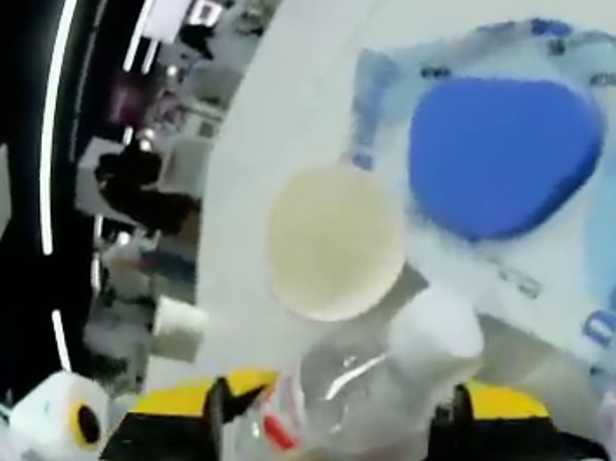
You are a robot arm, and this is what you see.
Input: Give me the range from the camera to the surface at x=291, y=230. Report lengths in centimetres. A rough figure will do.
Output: 17 centimetres.
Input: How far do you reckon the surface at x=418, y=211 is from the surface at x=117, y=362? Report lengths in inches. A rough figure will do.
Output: 217 inches.
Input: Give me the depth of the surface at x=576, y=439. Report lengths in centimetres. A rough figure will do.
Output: 8 centimetres.
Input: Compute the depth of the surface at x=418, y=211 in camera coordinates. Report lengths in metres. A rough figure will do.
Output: 0.17 metres.
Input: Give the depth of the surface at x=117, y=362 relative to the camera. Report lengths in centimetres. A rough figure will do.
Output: 454 centimetres.
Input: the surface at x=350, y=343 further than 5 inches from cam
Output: Yes.
